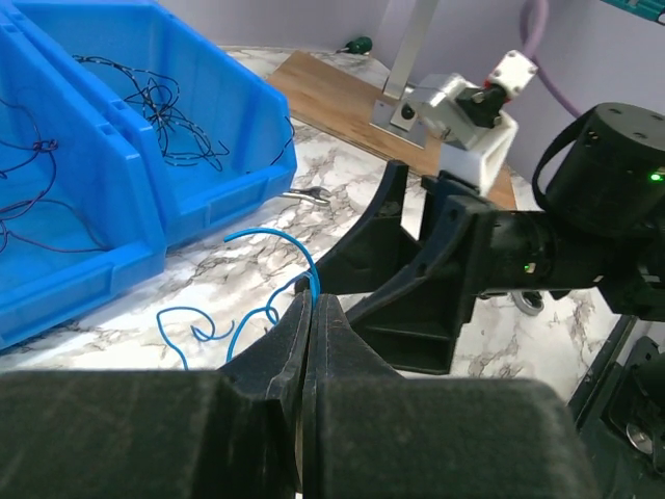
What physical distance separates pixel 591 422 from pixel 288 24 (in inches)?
30.08

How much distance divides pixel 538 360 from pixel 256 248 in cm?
32.8

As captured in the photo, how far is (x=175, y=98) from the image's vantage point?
45.9cm

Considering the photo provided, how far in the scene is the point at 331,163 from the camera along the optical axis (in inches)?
21.85

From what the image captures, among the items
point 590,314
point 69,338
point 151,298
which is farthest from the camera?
point 590,314

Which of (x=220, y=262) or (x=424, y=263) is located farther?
(x=220, y=262)

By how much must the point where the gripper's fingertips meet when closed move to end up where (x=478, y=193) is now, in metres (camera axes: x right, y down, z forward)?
(0.087, -0.053, 0.081)

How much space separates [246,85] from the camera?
391 mm

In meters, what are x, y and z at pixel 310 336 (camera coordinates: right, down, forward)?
(-0.006, 0.021, 0.103)

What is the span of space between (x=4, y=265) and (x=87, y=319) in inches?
2.88

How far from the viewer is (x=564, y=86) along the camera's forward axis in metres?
0.69

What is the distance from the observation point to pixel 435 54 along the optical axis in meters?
0.83

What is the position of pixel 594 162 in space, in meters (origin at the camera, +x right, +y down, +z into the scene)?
(0.130, -0.046, 0.202)

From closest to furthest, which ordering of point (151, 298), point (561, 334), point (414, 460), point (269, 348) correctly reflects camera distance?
point (414, 460) → point (269, 348) → point (151, 298) → point (561, 334)

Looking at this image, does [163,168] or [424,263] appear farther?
[163,168]

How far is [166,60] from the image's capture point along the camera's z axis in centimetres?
44.4

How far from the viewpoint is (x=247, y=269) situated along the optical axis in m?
0.38

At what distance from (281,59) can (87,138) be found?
521mm

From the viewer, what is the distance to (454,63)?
31.70 inches

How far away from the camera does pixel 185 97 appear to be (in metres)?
0.45

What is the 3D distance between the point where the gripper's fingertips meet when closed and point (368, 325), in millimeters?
85

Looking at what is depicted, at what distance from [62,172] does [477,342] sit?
42.0 cm

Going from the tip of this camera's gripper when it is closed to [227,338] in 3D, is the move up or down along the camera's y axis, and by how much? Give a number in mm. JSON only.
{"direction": "down", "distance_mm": 49}

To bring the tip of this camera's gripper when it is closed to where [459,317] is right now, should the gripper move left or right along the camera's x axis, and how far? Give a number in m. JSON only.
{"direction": "right", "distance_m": 0.073}

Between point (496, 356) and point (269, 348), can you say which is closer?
point (269, 348)

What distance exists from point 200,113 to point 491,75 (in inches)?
13.07

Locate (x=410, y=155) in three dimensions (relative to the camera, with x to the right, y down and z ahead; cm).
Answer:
(11.7, -15.3, 62.8)
